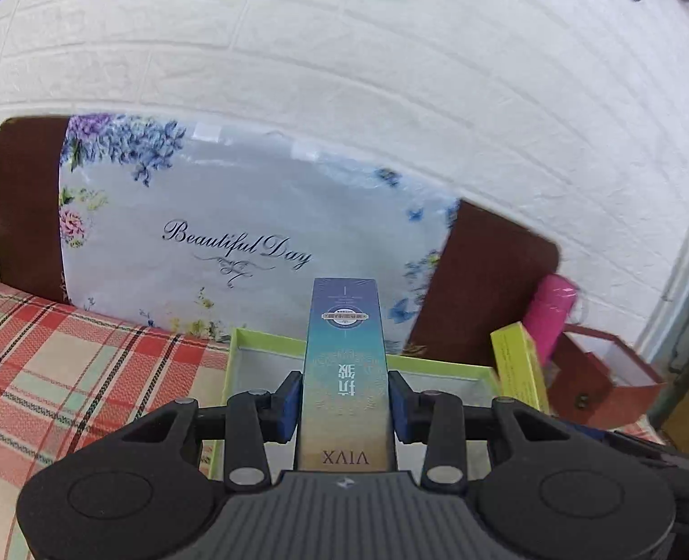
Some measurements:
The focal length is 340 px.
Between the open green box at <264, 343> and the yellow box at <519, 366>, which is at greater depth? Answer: Of the open green box at <264, 343> and the yellow box at <519, 366>, the more remote from the camera is the open green box.
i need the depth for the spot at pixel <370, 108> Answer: The distance between the lens and the spot at pixel <370, 108> is 339 millimeters.
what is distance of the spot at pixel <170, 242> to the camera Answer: The depth of the spot at pixel <170, 242> is 346 millimeters.
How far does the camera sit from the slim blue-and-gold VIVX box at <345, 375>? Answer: The slim blue-and-gold VIVX box at <345, 375> has a depth from the camera of 131 millimeters.
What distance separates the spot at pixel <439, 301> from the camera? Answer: From the look of it, the spot at pixel <439, 301> is 434 millimeters from the camera.
